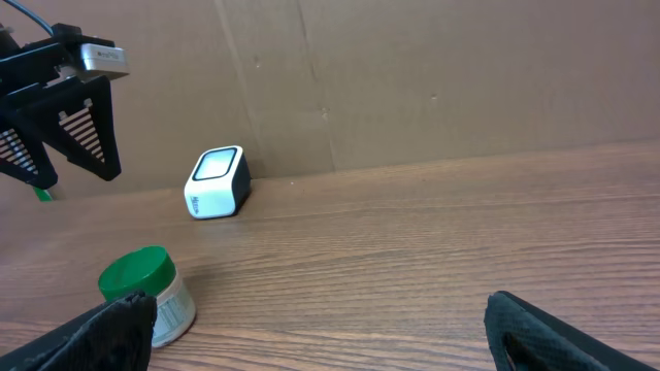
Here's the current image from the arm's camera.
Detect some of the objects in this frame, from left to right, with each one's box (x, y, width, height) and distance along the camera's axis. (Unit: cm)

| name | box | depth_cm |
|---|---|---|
| green lidded jar | [98, 245, 98, 102] | 31.8 |
| white cube device | [185, 146, 66, 72] | 55.9 |

